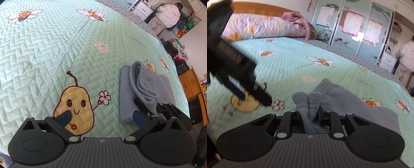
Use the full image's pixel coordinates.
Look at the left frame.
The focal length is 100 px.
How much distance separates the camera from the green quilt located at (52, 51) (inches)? The green quilt located at (52, 51) sits about 7.5 inches away.
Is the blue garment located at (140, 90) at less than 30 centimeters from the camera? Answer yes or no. yes
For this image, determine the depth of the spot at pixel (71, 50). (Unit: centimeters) Roughly 21.9 centimeters.
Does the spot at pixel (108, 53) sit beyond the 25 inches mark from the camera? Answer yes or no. no
